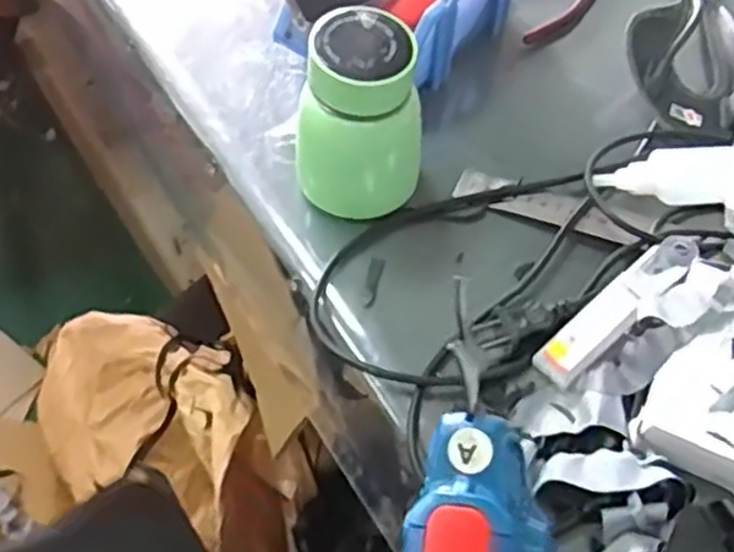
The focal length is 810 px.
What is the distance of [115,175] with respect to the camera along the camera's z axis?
4.823 ft

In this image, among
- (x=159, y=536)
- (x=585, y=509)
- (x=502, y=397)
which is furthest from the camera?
(x=502, y=397)

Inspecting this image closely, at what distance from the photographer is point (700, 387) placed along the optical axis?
446 mm

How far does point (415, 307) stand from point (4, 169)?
56.33 inches

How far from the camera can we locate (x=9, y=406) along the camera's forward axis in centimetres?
136.6

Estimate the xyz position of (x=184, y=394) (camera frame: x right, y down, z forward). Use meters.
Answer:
(-0.220, 0.142, 0.979)

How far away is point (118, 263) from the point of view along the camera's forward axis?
1.58 m

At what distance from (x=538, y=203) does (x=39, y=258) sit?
1272mm

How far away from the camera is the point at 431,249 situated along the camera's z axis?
0.54 meters

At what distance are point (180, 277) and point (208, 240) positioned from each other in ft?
0.26

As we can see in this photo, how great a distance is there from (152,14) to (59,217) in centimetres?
104.8

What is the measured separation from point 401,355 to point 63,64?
4.450 ft

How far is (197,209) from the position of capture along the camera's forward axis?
1356 millimetres

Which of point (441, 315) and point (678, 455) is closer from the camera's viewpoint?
point (678, 455)

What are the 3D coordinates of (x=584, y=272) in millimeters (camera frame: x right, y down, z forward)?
(140, -2, 521)

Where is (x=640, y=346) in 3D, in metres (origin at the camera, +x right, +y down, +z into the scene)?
(0.159, 0.041, 0.470)

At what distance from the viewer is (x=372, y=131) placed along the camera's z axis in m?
0.51

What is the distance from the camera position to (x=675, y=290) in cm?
47.9

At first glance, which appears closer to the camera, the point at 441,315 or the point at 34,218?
the point at 441,315

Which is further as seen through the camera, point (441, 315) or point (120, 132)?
point (120, 132)

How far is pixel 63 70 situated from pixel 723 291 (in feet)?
4.75

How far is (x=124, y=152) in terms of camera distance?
1.46m

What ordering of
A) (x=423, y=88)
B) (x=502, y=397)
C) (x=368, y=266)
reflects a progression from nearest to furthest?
(x=502, y=397)
(x=368, y=266)
(x=423, y=88)
